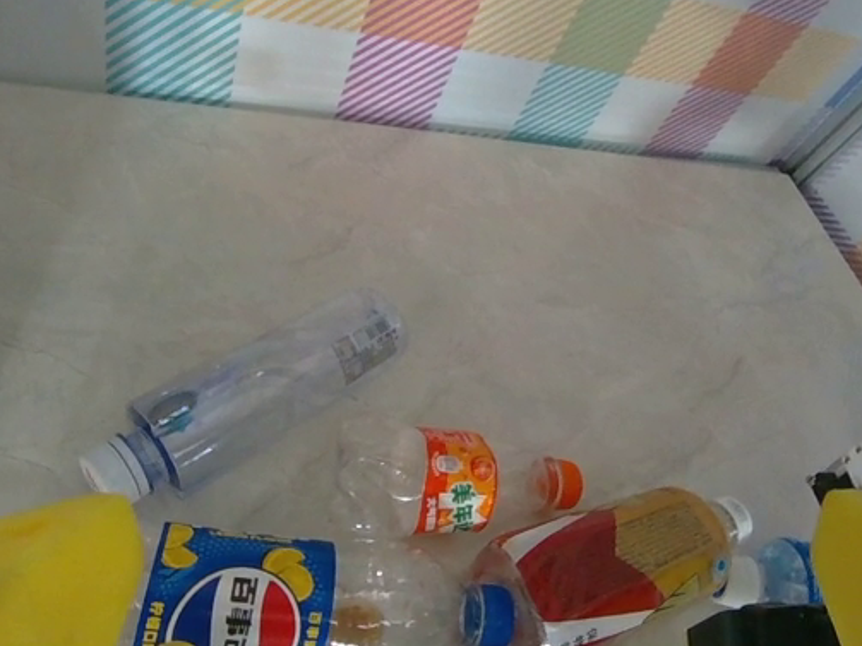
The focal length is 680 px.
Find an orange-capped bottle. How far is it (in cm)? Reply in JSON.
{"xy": [454, 478], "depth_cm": 35.4}
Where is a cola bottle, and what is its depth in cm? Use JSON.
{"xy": [249, 616], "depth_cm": 27.8}
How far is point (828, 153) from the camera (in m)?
0.814
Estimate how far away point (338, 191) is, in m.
0.520
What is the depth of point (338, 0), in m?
0.492
